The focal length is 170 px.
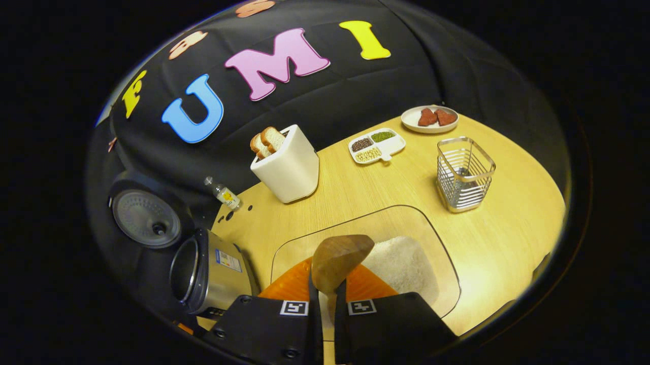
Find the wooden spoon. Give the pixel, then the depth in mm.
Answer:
(339,258), 87 mm

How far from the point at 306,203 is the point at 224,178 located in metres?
0.495

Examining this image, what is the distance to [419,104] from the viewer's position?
0.637m

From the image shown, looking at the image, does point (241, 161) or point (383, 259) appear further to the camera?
point (241, 161)

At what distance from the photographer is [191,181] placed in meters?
0.574

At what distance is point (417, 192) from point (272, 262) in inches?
14.26

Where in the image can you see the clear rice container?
(406, 263)

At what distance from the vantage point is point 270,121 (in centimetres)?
57.5

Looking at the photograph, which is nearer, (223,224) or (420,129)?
(420,129)

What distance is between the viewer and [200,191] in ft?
2.036

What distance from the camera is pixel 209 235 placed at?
0.282 m

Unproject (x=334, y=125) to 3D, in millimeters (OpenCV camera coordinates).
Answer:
(35, -294, 642)

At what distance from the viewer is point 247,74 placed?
42.4 cm

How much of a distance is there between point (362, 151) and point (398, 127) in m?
0.182

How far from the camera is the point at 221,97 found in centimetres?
45.1

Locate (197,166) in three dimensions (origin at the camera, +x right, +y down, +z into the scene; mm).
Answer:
(-588, -107, 570)

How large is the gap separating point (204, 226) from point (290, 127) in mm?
745

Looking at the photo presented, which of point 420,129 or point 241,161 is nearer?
point 420,129

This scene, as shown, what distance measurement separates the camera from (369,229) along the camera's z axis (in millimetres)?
291
